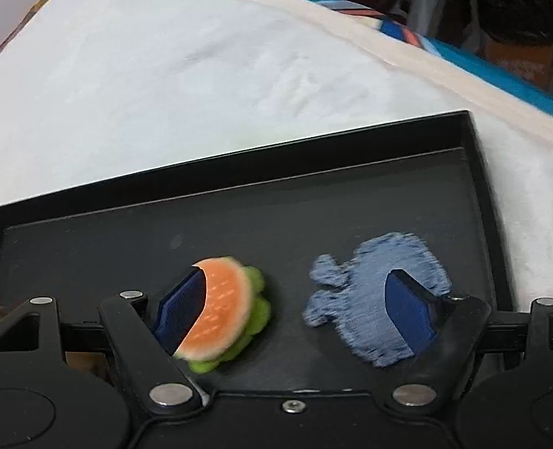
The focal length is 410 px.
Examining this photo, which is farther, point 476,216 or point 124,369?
point 476,216

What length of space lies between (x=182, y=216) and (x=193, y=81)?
0.118 m

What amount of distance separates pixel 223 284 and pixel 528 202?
0.537ft

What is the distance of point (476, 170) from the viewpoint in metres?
0.194

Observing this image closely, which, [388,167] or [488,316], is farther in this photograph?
[388,167]

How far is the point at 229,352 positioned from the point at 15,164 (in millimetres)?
344

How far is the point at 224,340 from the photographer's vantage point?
0.645 feet

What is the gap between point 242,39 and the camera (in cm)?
30.8

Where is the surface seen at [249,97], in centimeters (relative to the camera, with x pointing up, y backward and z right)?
(9.0, -28.4, -2.0)

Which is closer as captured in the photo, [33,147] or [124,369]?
[124,369]

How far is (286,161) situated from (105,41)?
31.6 centimetres

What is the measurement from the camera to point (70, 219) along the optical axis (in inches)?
12.07

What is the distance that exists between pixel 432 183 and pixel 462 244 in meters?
0.039

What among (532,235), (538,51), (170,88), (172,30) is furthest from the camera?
(538,51)

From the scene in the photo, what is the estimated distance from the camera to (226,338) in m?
0.197

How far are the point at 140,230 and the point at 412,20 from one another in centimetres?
52.0

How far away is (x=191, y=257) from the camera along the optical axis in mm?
253

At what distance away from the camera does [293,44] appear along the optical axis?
28.4 centimetres

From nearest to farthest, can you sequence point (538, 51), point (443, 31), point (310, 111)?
point (310, 111), point (538, 51), point (443, 31)

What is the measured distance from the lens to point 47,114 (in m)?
0.399

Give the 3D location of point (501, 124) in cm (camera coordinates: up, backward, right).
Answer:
(5.4, -20.5, 12.8)

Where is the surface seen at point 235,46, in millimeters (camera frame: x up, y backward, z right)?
(142, -308, -34)

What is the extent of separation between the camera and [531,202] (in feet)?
0.613
